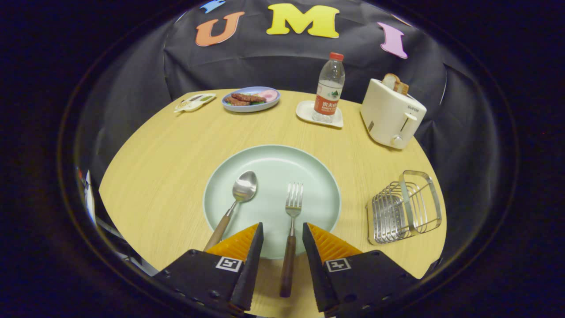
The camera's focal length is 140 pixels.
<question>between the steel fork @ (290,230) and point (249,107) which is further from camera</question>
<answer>point (249,107)</answer>
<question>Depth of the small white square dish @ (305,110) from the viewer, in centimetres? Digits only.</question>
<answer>41.6</answer>
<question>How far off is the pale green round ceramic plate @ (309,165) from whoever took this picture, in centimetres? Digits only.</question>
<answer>24.2</answer>
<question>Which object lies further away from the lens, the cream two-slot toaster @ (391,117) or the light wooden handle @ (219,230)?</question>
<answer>cream two-slot toaster</answer>
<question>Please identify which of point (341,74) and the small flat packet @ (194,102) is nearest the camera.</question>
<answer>point (341,74)</answer>
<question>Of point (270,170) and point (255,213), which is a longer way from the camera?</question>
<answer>point (270,170)</answer>
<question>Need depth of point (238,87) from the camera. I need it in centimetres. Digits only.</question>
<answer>63.8</answer>
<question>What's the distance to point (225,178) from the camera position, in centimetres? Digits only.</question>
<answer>21.7</answer>
